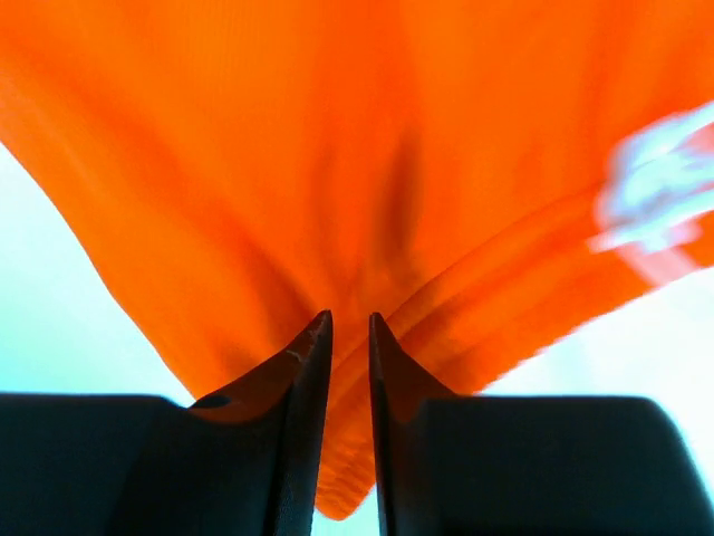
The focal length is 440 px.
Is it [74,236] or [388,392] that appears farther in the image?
[74,236]

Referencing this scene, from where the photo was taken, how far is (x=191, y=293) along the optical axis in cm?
17.4

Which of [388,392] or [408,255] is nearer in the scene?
[388,392]

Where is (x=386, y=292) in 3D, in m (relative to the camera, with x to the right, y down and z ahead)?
(0.008, 0.011, 0.179)

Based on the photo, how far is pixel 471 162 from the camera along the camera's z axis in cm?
16.2

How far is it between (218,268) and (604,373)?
20.4 centimetres

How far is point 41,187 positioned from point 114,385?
0.092 metres

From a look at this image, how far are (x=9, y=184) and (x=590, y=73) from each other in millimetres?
209

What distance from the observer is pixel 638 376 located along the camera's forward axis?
9.36 inches

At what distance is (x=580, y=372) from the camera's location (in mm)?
230

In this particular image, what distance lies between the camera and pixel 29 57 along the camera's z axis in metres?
0.137

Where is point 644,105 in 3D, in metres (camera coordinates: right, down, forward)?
(0.099, -0.057, 0.155)

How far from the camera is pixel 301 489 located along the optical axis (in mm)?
107

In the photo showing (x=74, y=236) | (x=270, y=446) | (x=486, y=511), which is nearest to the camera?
(x=486, y=511)

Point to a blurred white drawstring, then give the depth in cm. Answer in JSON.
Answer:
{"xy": [658, 179], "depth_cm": 16.7}

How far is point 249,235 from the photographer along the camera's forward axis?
168mm

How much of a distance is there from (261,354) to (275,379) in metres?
0.099

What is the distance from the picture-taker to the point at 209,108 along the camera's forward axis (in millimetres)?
150
